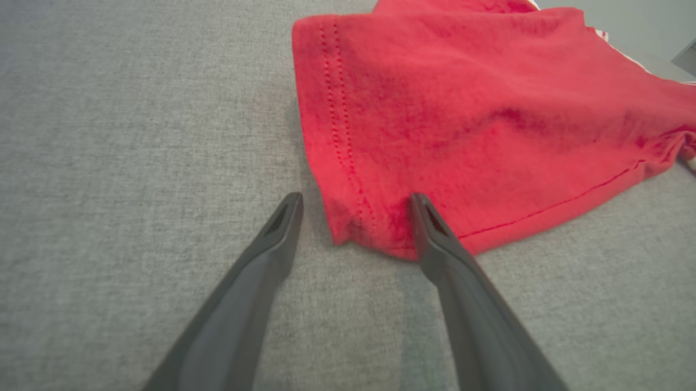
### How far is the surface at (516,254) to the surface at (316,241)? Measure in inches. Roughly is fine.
Best guess: 3 inches.

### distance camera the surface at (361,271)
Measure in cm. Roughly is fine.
9 centimetres, roughly.

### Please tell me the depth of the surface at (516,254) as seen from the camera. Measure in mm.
Somewhere near 110 millimetres.

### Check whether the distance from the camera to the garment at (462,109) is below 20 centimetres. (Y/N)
Y.

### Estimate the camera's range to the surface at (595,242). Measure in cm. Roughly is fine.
The depth is 12 centimetres.

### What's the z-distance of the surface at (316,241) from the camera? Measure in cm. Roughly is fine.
Its depth is about 10 centimetres.

